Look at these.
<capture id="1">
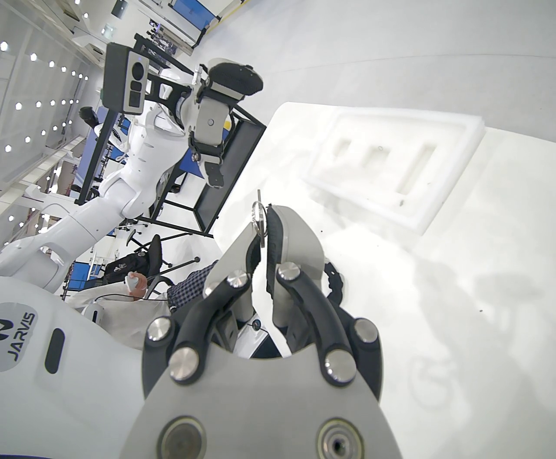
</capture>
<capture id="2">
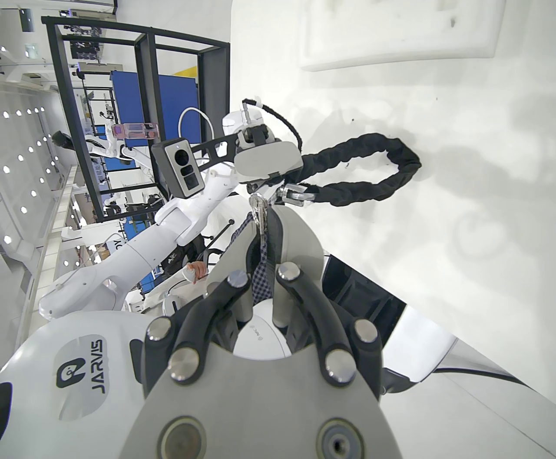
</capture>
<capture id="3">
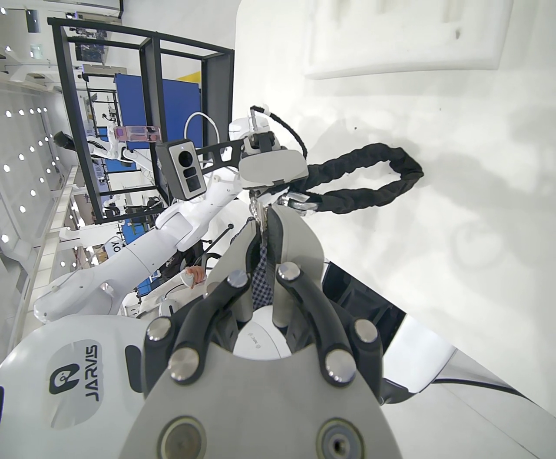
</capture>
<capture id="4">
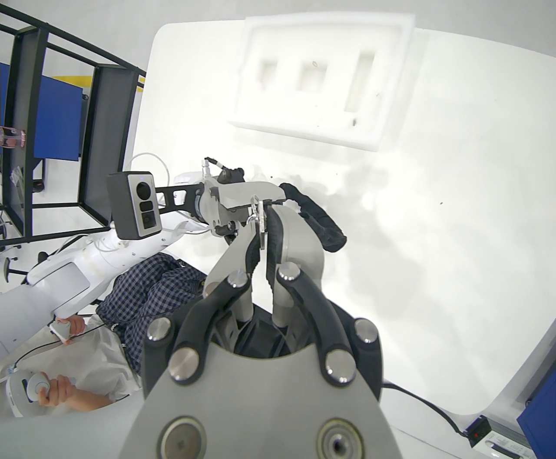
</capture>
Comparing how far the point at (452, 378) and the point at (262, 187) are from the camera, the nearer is the point at (262, 187).
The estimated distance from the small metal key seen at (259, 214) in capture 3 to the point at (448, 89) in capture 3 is 344 mm.
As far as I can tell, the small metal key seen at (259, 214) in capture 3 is 123 mm from the camera.
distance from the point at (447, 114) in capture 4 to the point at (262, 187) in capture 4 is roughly 340 mm
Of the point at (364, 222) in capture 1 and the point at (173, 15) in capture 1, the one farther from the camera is the point at (173, 15) in capture 1.
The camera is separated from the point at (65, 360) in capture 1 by 262 mm.
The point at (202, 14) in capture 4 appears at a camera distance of 1223 mm.
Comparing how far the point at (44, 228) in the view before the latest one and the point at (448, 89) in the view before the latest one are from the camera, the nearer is the point at (448, 89) in the view before the latest one.
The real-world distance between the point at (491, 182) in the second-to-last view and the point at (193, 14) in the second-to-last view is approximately 2894 mm.
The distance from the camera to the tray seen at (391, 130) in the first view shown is 409 mm.
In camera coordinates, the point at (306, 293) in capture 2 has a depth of 76 mm.
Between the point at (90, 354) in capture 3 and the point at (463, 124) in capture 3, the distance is 568 mm.
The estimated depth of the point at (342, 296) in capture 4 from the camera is 409 mm.
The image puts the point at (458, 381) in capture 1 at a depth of 262 mm.
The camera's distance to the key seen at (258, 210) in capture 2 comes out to 122 mm.
